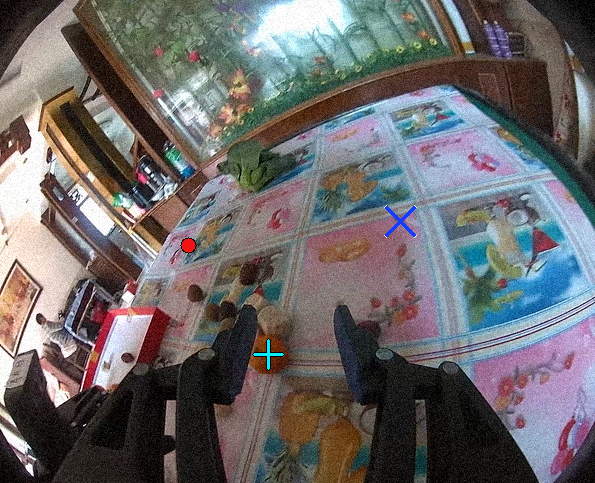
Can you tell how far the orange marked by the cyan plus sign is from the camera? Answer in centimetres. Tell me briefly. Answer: The camera is 15.8 centimeters from the orange marked by the cyan plus sign.
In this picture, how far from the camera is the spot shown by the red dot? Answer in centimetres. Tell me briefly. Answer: It's 46.0 centimeters away.
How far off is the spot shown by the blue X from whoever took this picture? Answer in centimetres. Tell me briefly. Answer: That's 20.4 centimeters.
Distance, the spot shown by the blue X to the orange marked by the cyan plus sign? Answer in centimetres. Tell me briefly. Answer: 16.8 centimeters
